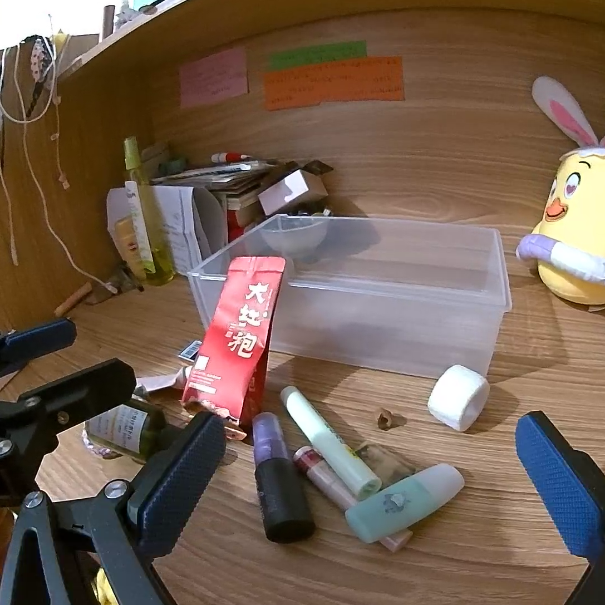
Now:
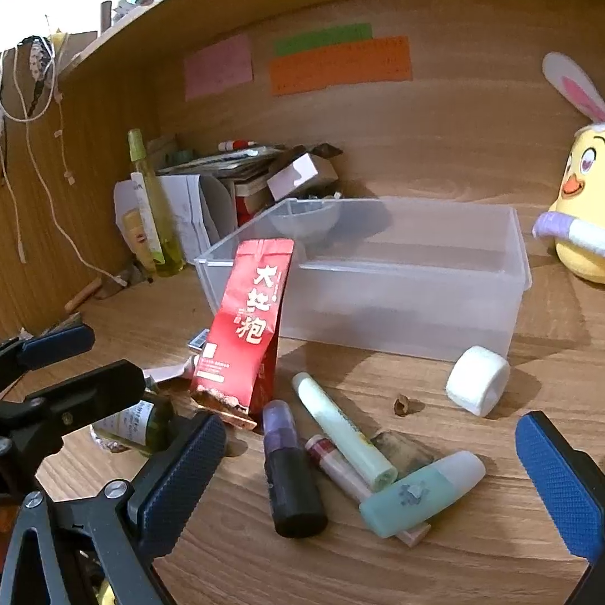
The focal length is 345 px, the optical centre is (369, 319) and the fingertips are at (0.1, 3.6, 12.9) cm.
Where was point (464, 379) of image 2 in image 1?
[445, 396]
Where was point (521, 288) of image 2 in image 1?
[502, 308]
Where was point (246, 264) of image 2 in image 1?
[238, 280]
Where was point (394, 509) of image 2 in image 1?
[378, 516]
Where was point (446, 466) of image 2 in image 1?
[427, 477]
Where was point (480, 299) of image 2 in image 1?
[462, 318]
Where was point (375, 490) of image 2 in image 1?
[360, 499]
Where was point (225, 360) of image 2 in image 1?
[217, 373]
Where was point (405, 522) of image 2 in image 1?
[388, 529]
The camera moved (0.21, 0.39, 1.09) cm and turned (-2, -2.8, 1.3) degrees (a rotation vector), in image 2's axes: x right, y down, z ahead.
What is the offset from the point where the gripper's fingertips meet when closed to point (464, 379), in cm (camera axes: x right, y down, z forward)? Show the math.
In image 1: (445, 396)
Lens distortion: small
With the camera's turn undone = (445, 396) rotated by (2, 2.8, -1.3) degrees = (464, 382)
Disparity in y = 382 - 379 = 3 px, too small to triangulate
Estimated depth ≈ 19.8 cm
Right of the camera ≈ 5.6 cm
Down from the camera ≈ 3.6 cm
From the fingertips = (right, down, depth) - fingertips = (5.6, 3.6, 19.8) - (0.1, 3.6, 12.9) = (5.5, 0.0, 6.9) cm
Between the fingers? no
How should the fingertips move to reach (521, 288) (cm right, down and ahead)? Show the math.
In image 1: (502, 308)
Lens distortion: small
With the camera's turn undone = (502, 308) rotated by (2, 2.8, -1.3) degrees = (522, 292)
Disparity in y = 292 - 288 = 4 px, too small to triangulate
Estimated depth ≈ 19.5 cm
Right of the camera ≈ 9.3 cm
Down from the camera ≈ -1.9 cm
From the fingertips = (right, down, depth) - fingertips = (9.3, -1.9, 19.5) - (0.1, 3.6, 12.9) = (9.2, -5.5, 6.6) cm
Between the fingers? no
